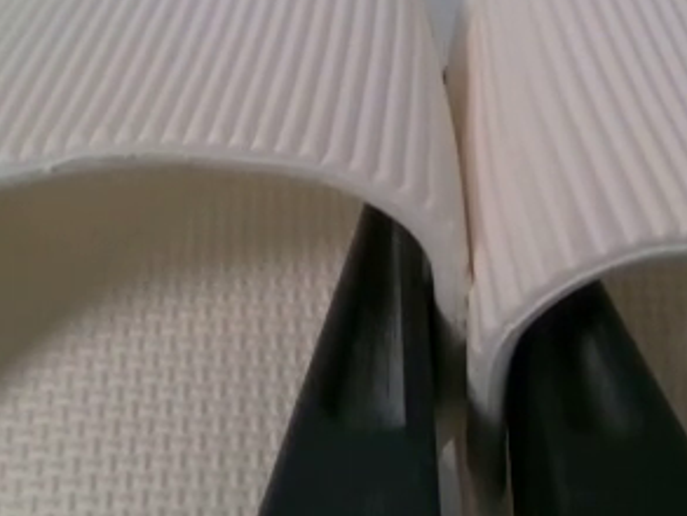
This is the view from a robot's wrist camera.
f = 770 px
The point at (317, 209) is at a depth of 14.6 centimeters.
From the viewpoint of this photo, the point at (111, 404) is 13.7 centimeters away.
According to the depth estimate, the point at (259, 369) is 13.7 centimeters from the camera.
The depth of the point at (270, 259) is 14.5 centimeters.
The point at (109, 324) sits 14.3 centimeters from the camera.
